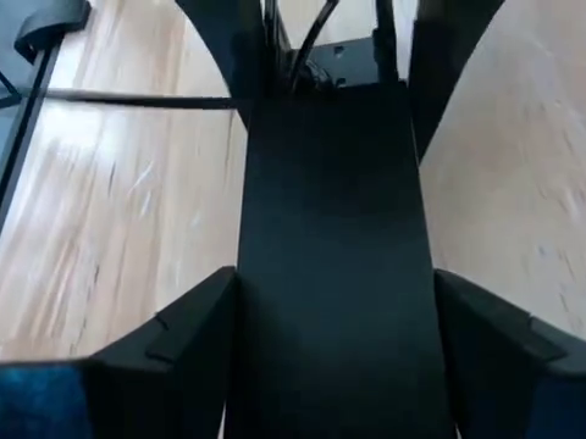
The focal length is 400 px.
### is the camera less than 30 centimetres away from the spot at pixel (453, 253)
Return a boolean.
True

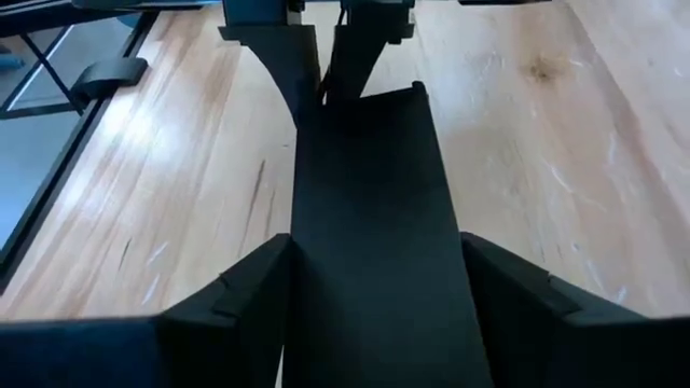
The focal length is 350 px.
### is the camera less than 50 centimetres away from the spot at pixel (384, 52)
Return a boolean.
True

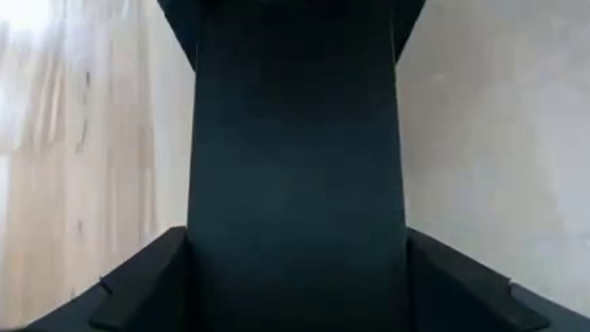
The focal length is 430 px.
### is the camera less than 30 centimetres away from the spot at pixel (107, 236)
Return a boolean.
True

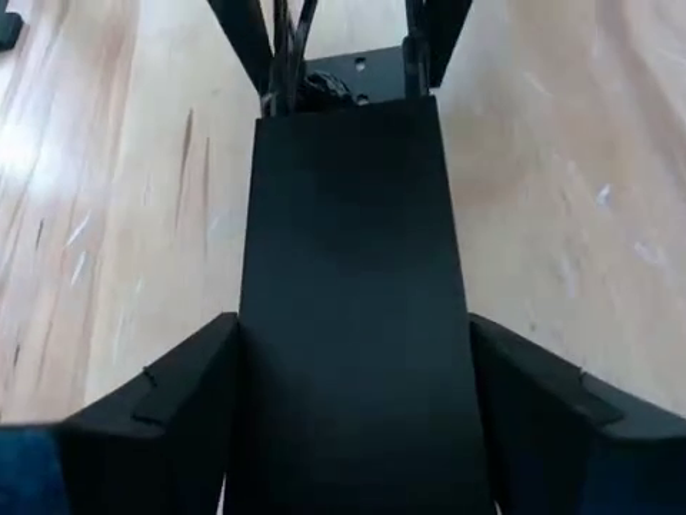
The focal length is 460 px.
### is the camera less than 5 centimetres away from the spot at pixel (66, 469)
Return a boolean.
True

